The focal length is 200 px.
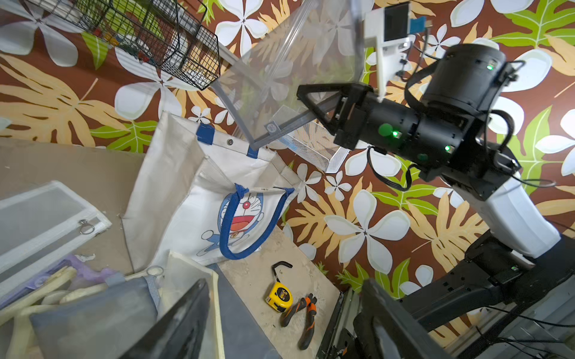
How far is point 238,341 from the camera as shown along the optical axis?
0.352m

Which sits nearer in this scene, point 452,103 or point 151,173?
point 452,103

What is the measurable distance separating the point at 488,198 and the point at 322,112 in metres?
0.244

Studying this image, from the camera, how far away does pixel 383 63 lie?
0.231 metres

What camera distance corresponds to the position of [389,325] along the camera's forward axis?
0.073m

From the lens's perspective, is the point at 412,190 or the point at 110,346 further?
the point at 412,190

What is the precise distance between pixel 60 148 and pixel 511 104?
111.7 cm

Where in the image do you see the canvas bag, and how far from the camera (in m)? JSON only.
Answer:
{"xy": [174, 186], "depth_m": 0.349}

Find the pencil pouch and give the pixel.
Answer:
(280,77)

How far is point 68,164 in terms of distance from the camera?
0.439m

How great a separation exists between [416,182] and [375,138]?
475mm

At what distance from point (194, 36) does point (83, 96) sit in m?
0.295

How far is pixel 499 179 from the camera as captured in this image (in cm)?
23.6

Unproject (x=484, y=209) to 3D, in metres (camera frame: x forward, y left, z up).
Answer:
(0.290, -0.286, -0.044)

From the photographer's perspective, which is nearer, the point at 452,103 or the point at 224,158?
the point at 452,103

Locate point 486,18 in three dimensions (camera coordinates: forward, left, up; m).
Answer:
(0.552, -0.551, 0.411)

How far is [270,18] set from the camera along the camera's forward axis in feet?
2.352

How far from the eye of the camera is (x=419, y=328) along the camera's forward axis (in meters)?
0.065

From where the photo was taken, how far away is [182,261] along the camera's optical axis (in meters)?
0.354
